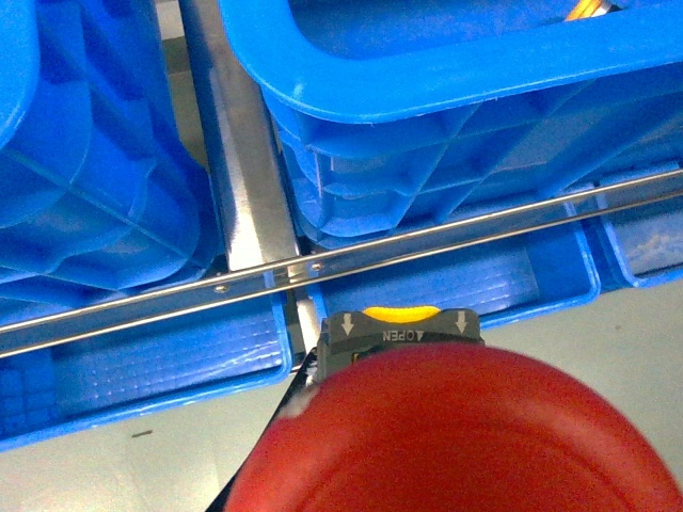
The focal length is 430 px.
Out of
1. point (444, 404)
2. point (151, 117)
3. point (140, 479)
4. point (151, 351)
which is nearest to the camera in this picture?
point (444, 404)

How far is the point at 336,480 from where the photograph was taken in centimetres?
5.8

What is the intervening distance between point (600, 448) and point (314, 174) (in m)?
0.12

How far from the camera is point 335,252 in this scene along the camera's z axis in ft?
0.74

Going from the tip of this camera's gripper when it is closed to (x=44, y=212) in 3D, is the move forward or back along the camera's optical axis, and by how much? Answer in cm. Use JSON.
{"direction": "forward", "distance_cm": 3.0}

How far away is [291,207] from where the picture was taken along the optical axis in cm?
23.5

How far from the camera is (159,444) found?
2.908 ft

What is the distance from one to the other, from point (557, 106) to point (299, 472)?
0.12 metres

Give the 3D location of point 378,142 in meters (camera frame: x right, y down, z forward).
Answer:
(0.008, -0.036, 0.121)

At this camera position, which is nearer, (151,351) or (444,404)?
(444,404)

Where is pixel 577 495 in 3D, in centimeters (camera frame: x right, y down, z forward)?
(3.2, 3.2, 6.1)

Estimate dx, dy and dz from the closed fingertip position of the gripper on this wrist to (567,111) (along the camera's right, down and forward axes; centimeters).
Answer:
(5.6, -7.0, 2.7)

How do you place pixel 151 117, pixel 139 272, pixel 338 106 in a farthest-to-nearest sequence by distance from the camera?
pixel 139 272 → pixel 151 117 → pixel 338 106

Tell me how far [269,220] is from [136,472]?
2.858ft

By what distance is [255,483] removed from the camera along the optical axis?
0.205 feet

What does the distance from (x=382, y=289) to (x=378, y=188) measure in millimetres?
596

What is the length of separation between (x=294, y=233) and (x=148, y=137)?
8.6cm

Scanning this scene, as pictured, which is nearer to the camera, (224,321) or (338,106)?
(338,106)

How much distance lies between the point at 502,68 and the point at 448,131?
24 mm

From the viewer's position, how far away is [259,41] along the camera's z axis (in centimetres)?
9.9

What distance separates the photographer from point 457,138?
12.6cm

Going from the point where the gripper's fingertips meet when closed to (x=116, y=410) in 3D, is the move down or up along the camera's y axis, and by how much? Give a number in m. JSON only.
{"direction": "down", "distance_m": 0.172}

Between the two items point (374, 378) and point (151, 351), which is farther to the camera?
point (151, 351)

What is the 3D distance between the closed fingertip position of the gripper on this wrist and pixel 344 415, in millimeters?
37

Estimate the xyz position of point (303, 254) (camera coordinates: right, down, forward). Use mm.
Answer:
(-25, -8, 233)

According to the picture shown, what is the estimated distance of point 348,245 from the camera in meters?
0.23

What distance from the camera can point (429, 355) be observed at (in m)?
0.07
